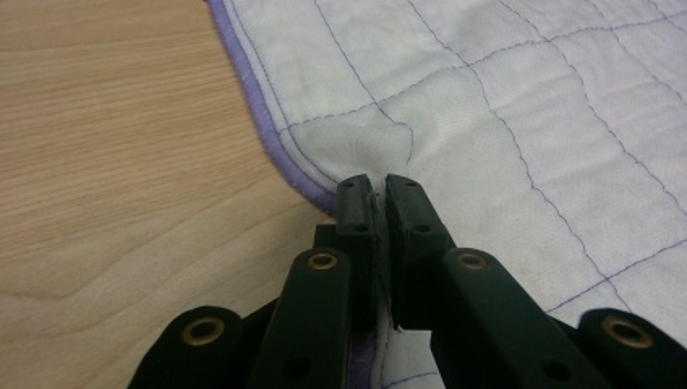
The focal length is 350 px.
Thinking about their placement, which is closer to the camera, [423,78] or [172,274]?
[172,274]

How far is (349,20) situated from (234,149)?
0.283ft

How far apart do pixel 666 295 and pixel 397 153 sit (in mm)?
98

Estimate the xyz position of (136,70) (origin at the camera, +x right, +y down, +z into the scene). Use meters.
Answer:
(-0.080, -0.048, 0.136)

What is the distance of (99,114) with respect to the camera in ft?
0.41

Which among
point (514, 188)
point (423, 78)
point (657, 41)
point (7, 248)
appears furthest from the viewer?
point (657, 41)

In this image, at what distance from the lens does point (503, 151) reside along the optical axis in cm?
13.4

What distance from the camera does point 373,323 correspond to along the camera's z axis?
0.272 feet

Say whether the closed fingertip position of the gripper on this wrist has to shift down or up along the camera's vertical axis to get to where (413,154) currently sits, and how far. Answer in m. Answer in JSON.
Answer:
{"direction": "up", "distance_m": 0.021}

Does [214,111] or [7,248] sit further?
[214,111]

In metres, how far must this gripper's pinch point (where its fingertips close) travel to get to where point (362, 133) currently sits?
0.03

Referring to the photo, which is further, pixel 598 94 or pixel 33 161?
pixel 598 94

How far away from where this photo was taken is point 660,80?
0.16 m

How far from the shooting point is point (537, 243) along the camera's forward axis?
117mm

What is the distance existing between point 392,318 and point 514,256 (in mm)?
53

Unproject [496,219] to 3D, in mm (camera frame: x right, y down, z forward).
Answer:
(52, 8, 121)

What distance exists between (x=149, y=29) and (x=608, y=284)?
0.20 meters

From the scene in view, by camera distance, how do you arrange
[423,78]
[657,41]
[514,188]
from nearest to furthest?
[514,188] → [423,78] → [657,41]

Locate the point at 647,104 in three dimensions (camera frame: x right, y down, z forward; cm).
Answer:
(13.4, -4.0, 15.4)

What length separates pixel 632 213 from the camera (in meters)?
0.13

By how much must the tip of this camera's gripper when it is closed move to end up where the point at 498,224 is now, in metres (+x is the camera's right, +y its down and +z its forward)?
(0.043, 0.003, 0.006)

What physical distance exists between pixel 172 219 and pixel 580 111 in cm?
16.4

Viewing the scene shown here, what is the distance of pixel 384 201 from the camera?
0.10 m

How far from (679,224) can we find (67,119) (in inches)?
8.71

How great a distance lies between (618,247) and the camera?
0.12 m

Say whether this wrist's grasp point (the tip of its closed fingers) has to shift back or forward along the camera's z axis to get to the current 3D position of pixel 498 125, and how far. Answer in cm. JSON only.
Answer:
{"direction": "forward", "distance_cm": 2.7}

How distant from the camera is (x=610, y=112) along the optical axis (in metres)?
0.15
